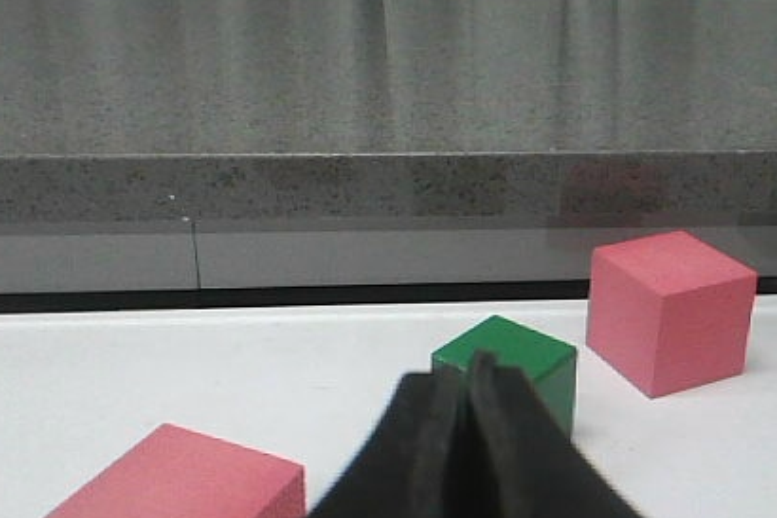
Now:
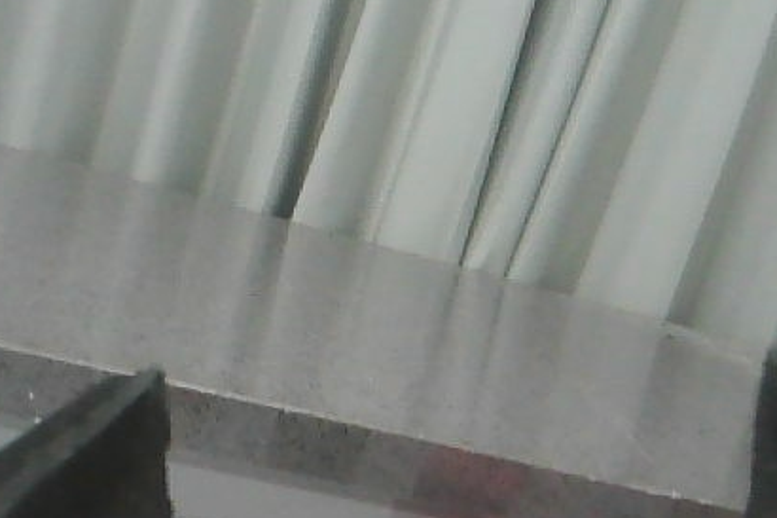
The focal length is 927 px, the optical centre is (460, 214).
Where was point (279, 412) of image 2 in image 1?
[406, 160]
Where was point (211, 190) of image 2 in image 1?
out of view
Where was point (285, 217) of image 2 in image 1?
out of view
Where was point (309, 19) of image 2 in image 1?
out of view
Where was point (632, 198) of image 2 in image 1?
out of view
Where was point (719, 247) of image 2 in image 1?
out of view
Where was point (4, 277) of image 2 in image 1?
[116, 97]
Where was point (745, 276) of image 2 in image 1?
out of view
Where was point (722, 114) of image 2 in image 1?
out of view
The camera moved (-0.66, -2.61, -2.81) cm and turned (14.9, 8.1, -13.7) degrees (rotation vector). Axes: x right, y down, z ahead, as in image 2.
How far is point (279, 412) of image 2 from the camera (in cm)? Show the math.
Match in image 1: (406, 160)
Lens distortion: small
Without the rotation = (406, 160) rotated by (-14.9, -8.1, 13.7) degrees = (256, 375)
Shift in y = 375 - 412 = -37 px
Pixels from centre = 375 - 214 = 161 px
Depth = (focal length · move down - pixels from centre · move ahead) / shift = (927 · (-2.61) - 161 · (-2.81)) / (-37) = (-2419.47 - (-452.41)) / (-37) = -1967.06 / (-37) = 53.2 cm
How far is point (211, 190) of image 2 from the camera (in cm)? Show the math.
Match in image 1: out of view, so can't triangulate
Depth by eye ≈ 119.0 cm
